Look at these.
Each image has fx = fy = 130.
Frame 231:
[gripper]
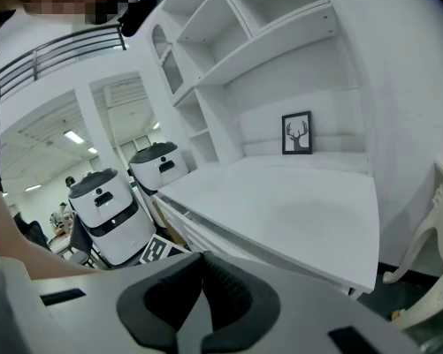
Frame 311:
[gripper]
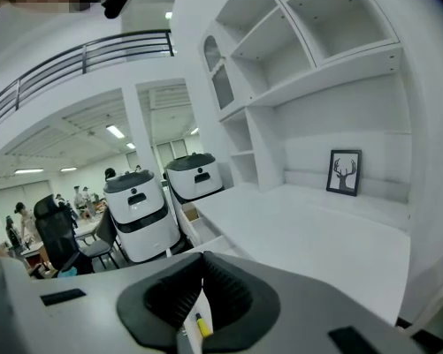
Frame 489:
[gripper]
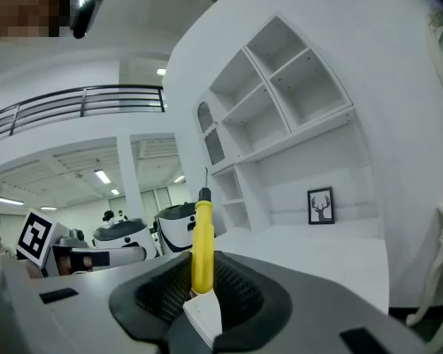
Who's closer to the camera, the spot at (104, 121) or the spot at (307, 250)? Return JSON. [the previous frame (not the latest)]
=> {"answer": "spot at (307, 250)"}
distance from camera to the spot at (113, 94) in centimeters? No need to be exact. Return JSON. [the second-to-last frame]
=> {"answer_cm": 155}
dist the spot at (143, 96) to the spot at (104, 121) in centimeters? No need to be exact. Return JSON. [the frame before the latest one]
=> {"answer_cm": 127}
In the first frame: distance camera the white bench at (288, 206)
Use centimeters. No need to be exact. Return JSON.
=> {"answer_cm": 35}
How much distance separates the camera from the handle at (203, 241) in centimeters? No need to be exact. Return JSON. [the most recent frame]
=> {"answer_cm": 11}
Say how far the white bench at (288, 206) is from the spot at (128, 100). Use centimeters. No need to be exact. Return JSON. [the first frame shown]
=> {"answer_cm": 369}
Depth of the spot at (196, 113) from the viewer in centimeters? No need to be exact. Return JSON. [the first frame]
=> {"answer_cm": 102}
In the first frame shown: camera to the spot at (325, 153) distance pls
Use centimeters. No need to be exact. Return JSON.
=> {"answer_cm": 58}
